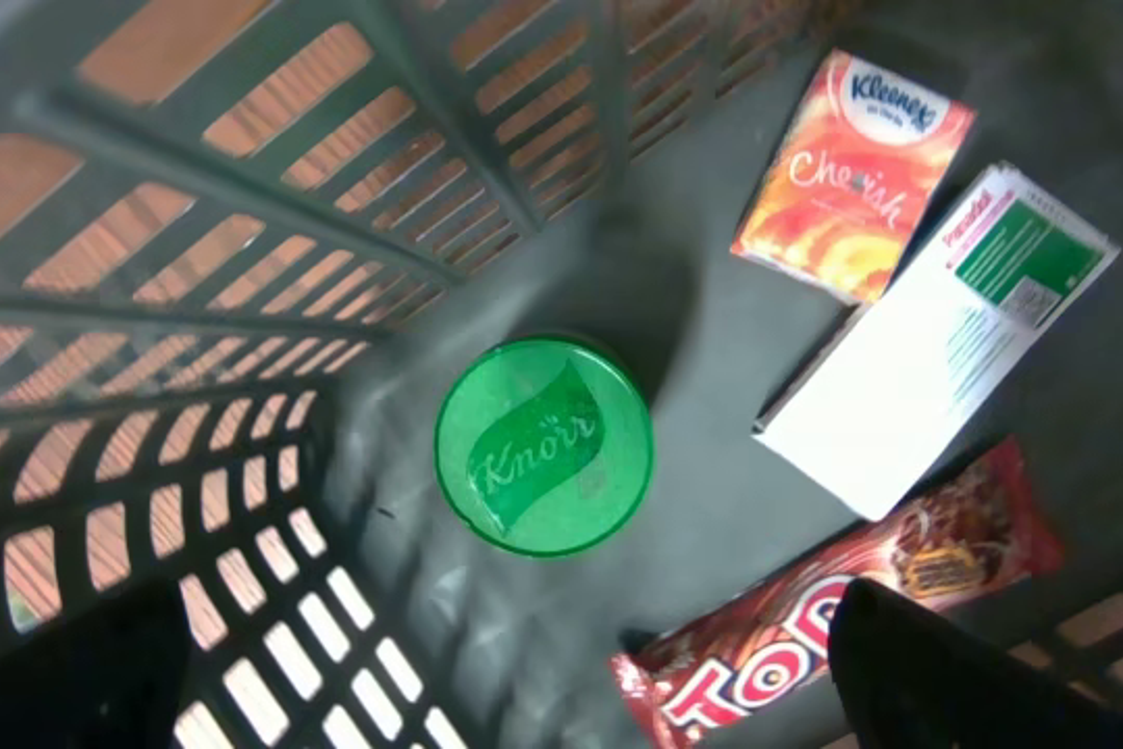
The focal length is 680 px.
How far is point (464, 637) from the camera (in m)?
0.295
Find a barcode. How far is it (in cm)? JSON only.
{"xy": [1032, 300], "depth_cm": 23.3}
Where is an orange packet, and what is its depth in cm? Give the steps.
Pixel: (876, 134)
Edge pixels: (804, 280), (902, 78)
Apparent size = √((902 - 804)² + (280 - 78)²) = 225 px
Real size ≈ 7.3 cm
Distance = focal length × real size / apparent size = 680 × 7.3 / 225 = 22.1 cm
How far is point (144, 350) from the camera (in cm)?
14.5
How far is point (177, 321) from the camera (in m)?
0.142
